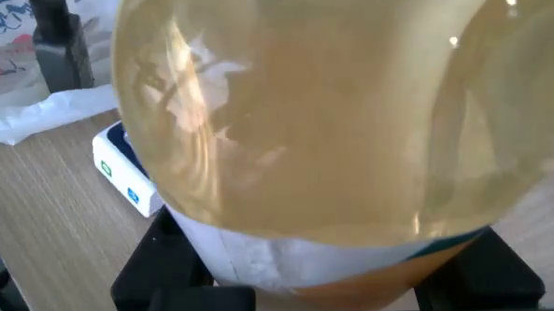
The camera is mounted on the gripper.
How far back from the lens is the spot at (43, 226)?
A) 30.7 cm B) 43.7 cm C) 21.5 cm
A)
The spot at (96, 155) and the spot at (13, 276): which one is nearer to the camera?
A) the spot at (96, 155) B) the spot at (13, 276)
B)
How far is the spot at (14, 246) from where the picture was taken?
A) 8.6 cm B) 28.9 cm C) 15.7 cm D) 53.1 cm
B)
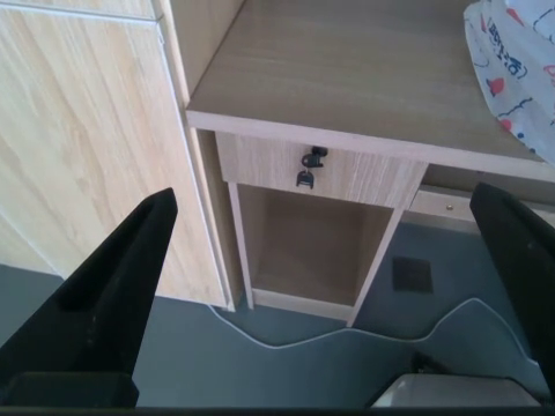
How far back from the lens is the spot at (392, 279)?
A) 50.5 cm B) 244.3 cm C) 111.1 cm D) 23.0 cm
C)
The spot at (301, 205) and the spot at (456, 199): which one is nearer to the camera?
A) the spot at (456, 199) B) the spot at (301, 205)
A)
How far is the spot at (438, 358) from where the picture was taken?
A) 179.9 cm B) 31.2 cm C) 56.0 cm D) 100.4 cm
D)
